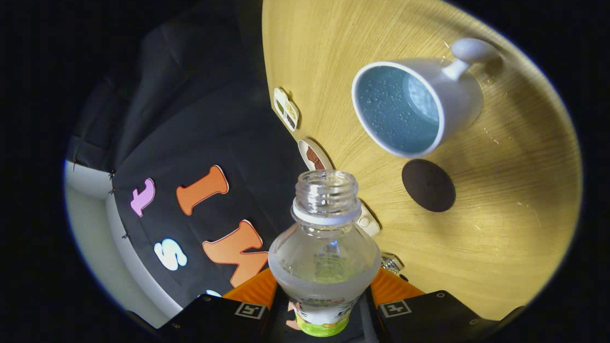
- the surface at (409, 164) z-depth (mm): 227
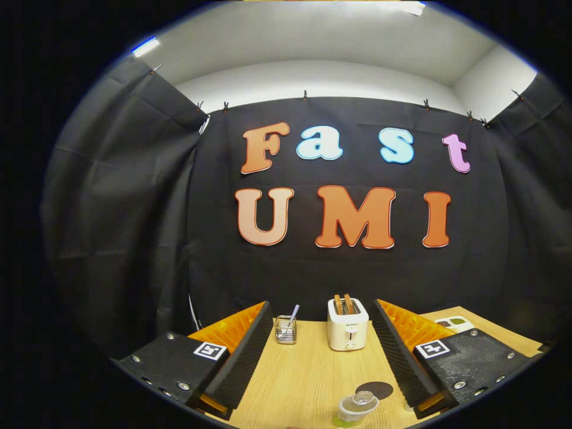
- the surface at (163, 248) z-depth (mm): 775
